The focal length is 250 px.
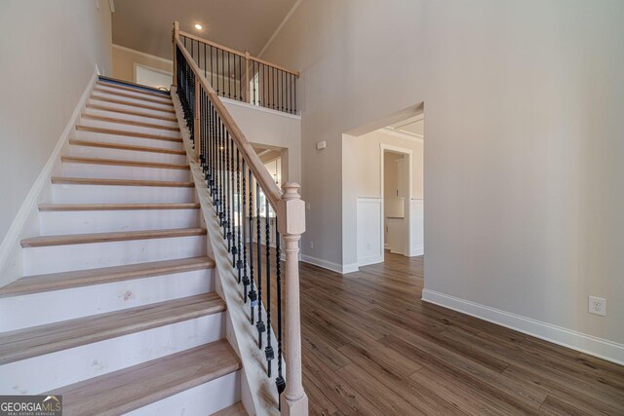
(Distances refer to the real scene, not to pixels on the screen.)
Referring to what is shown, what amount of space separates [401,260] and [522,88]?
134 inches

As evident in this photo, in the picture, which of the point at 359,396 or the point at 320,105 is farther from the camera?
the point at 320,105

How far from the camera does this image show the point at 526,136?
2016 millimetres

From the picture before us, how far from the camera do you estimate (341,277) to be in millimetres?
3629

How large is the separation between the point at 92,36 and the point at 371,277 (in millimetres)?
5067

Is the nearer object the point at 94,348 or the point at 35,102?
the point at 94,348

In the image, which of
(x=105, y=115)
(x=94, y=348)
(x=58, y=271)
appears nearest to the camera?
(x=94, y=348)

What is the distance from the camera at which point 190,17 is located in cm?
515

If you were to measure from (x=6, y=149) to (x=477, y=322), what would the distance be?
3.35 meters

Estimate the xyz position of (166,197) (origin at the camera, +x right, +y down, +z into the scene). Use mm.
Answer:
(-1147, -84, 1962)

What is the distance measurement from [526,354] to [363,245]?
9.04ft

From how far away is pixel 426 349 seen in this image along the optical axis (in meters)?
1.79

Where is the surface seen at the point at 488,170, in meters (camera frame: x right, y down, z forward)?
(1.59, -0.34, 2.24)

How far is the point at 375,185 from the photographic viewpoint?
180 inches

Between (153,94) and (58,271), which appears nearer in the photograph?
(58,271)

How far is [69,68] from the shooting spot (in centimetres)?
224

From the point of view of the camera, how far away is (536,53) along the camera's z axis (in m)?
1.96

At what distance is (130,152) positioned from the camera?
2.20 m

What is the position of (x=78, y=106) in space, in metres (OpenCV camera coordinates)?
(-2.27, -0.99, 2.42)

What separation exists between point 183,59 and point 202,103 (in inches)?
56.6

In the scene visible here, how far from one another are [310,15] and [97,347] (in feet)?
17.6

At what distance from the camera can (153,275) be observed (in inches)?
51.8

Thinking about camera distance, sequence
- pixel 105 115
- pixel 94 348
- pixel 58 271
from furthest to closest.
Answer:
pixel 105 115 → pixel 58 271 → pixel 94 348
